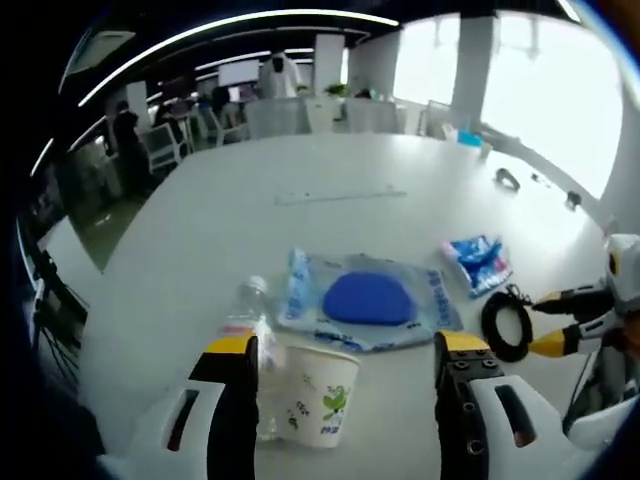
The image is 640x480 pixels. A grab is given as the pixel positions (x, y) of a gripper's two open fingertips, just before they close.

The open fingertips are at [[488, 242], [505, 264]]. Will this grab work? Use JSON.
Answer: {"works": false, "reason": "off_balance"}

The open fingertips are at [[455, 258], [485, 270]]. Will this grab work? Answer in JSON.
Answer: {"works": false, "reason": "finger_hits_object"}

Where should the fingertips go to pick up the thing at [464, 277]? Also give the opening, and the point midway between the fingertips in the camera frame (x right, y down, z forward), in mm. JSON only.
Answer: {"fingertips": [[470, 251], [490, 270]], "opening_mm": 50, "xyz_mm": [233, 25, 298]}

